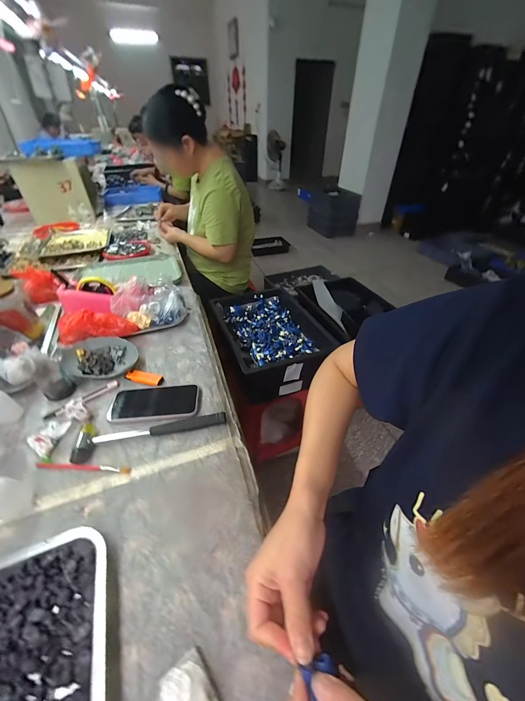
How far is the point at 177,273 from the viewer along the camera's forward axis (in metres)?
0.95

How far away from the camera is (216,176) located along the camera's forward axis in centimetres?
102.8

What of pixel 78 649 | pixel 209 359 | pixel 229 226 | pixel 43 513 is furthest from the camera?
pixel 229 226

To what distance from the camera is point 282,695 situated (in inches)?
10.70

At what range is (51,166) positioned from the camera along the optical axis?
1.35 m

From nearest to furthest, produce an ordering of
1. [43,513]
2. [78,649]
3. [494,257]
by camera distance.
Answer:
[78,649], [43,513], [494,257]

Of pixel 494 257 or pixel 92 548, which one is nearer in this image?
pixel 92 548

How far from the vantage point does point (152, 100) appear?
90.6 cm

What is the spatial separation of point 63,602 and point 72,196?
1719 millimetres

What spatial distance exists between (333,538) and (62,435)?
468 millimetres

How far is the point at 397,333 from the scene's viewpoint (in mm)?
272

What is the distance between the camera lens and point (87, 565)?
0.34 meters

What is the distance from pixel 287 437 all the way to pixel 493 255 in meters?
2.29

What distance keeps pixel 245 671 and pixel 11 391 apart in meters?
0.60

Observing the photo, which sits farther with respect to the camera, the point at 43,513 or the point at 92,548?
the point at 43,513

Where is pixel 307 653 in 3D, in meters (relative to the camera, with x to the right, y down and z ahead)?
(0.034, 0.231, 0.212)

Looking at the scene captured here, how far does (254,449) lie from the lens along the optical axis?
3.573 ft

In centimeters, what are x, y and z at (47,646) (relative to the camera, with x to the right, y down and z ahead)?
(-22.3, 30.6, 28.8)

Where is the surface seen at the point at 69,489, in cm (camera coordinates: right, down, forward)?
(-28.9, 20.8, 41.7)

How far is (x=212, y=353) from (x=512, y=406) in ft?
1.83

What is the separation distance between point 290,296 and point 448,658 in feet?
3.11

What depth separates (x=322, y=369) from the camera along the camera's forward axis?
1.251 ft

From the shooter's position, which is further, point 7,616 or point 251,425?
point 251,425
